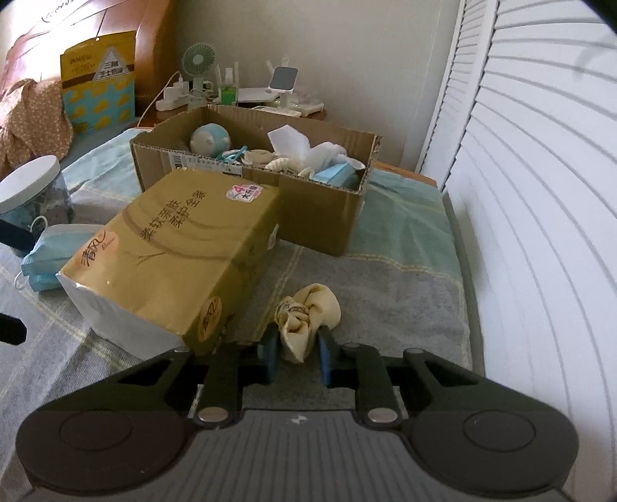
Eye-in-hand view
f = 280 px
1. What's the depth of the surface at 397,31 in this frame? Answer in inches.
around 23.7in
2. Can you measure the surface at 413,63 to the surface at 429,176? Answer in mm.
around 373mm
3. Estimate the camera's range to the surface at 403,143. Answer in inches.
around 33.1in
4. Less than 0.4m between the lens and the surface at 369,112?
no
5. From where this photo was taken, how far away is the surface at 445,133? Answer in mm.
around 571mm
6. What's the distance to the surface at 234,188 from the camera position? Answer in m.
around 0.189m
